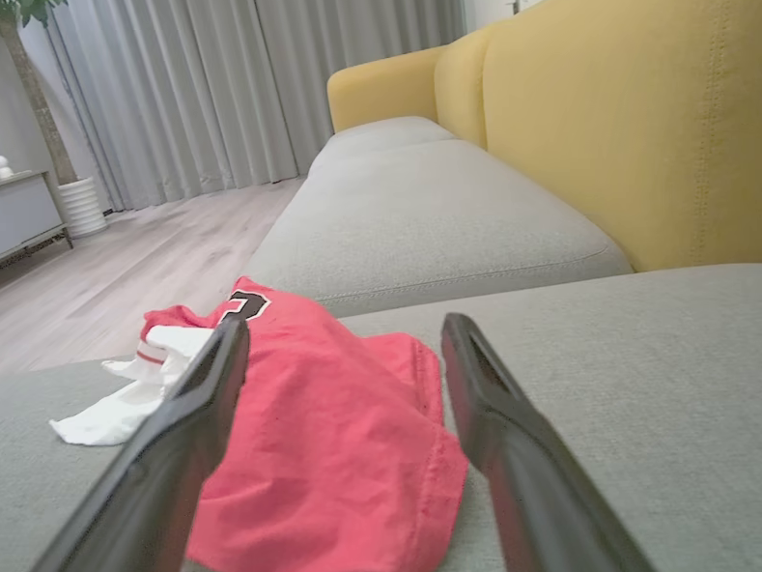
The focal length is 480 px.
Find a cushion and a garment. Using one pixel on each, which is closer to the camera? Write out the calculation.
Cushion: at (412, 226), depth ≈ 69.9 cm
Garment: at (331, 494), depth ≈ 22.1 cm
Compare the depths: 22.1 < 69.9
Closer: garment
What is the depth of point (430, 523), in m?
0.20
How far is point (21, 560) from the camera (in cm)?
24.5
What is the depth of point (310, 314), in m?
0.31
